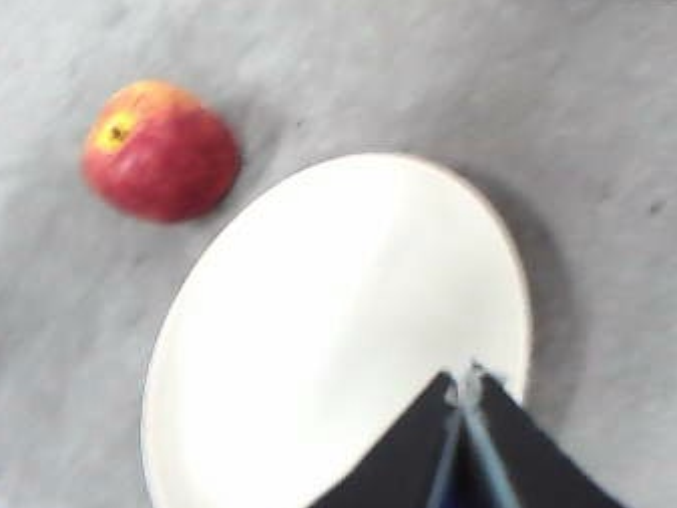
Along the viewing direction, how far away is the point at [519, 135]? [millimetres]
421 mm
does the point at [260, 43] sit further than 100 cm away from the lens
No
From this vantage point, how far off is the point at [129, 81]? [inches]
24.1 in
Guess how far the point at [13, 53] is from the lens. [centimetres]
70.6 cm
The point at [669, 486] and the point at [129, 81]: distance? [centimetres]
43.3 cm
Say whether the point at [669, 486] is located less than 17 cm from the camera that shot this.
No
